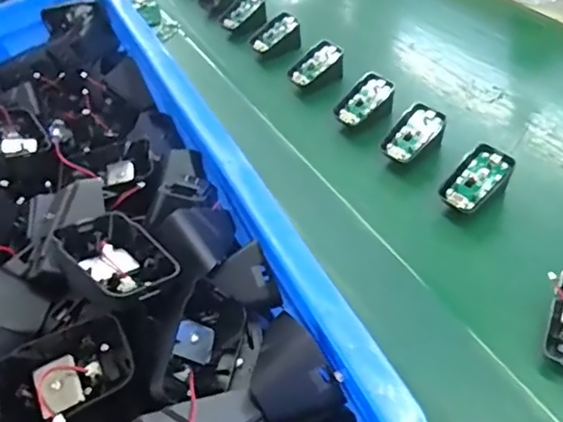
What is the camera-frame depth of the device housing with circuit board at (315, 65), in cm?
68.8
